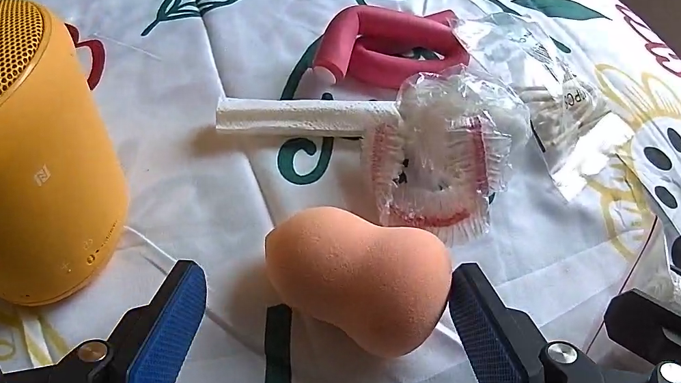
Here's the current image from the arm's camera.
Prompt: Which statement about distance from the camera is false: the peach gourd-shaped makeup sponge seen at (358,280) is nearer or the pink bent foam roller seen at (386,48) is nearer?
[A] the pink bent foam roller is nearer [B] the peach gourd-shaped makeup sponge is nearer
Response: A

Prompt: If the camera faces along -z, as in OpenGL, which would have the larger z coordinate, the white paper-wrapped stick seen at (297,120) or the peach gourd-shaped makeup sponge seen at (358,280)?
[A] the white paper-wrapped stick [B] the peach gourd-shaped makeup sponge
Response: B

